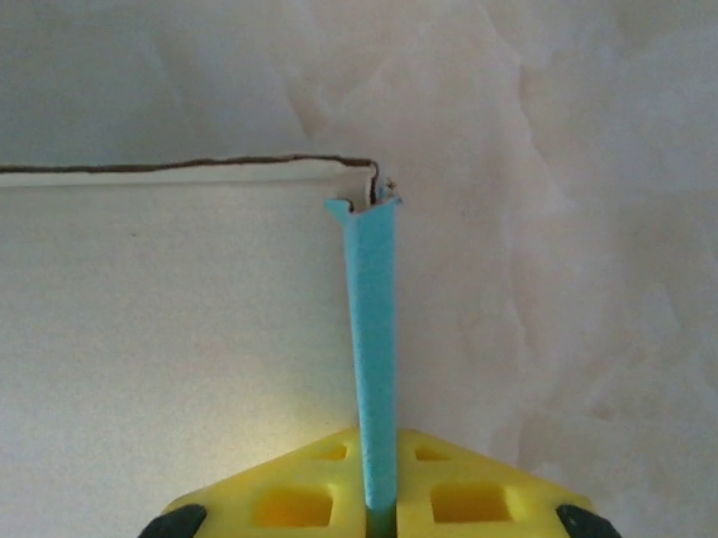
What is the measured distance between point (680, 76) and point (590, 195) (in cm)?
3.1

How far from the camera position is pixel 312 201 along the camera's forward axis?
0.096 meters

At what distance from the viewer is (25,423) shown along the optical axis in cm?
9.8

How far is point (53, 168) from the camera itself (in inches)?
3.64

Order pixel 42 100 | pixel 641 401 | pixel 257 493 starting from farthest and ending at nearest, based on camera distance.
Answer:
pixel 641 401 → pixel 42 100 → pixel 257 493

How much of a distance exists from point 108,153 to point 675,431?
0.445ft

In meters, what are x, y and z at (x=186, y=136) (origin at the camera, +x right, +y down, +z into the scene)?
(-0.032, -0.025, 0.094)

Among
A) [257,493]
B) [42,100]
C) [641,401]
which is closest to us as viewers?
[257,493]

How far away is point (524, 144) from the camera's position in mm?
100

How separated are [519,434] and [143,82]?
105mm

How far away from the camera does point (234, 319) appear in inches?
3.89

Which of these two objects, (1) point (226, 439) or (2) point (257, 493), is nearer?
(2) point (257, 493)

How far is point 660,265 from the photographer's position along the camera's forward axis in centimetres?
10.7

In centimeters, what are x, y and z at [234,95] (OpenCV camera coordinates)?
(-2.3, -3.3, 9.4)

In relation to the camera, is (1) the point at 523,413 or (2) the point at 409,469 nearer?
(2) the point at 409,469

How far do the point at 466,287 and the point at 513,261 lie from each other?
1.1cm

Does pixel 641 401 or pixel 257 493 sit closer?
pixel 257 493

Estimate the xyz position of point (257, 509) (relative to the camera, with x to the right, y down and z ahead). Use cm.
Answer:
(-1.4, 3.3, 6.8)

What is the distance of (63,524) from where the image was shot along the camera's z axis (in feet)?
0.334

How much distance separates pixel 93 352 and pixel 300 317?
0.040 meters

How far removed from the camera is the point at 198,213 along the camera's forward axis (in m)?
0.095

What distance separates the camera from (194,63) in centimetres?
9.2

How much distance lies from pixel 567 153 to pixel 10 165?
10.7cm
